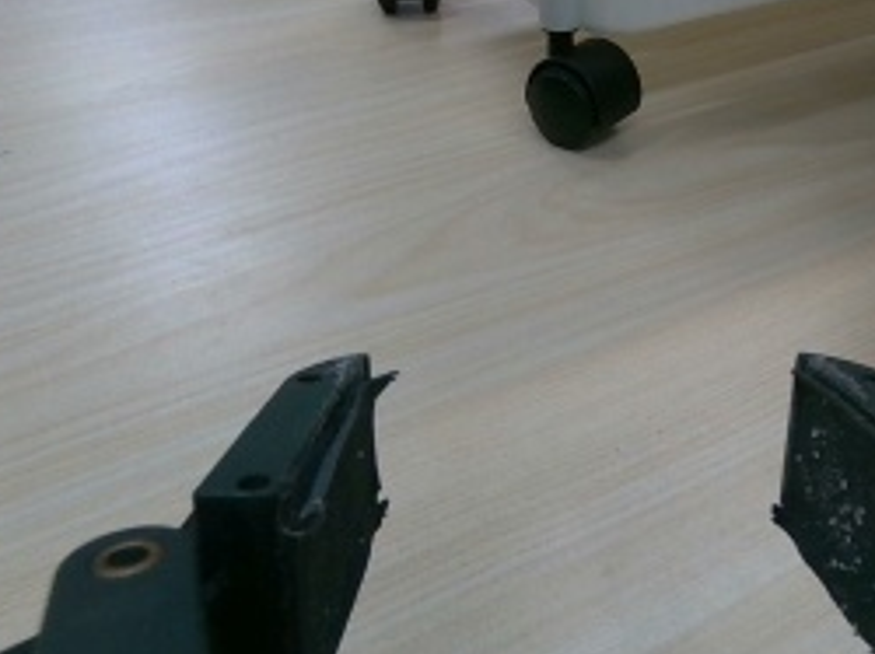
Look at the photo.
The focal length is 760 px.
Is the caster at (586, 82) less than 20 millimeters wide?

No

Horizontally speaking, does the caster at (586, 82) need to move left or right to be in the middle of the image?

Left

